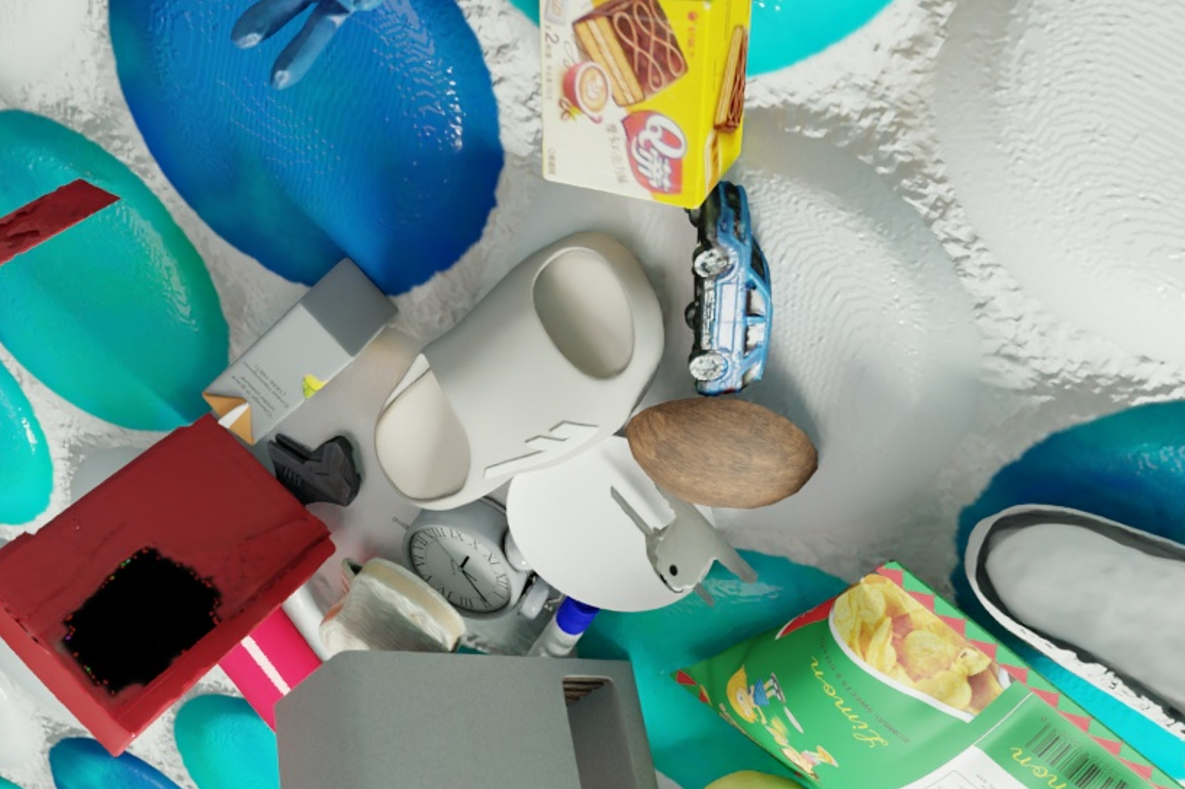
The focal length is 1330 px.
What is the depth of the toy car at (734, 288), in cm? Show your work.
Edge pixels: (728, 180), (728, 394)
Actual size ≈ 11.0 cm
Size in pixels = 394 - 180 = 214 px
Distance from the camera = focal length × actual size / size in pixels = 1330 × 11.0 / 214 = 68.4 cm
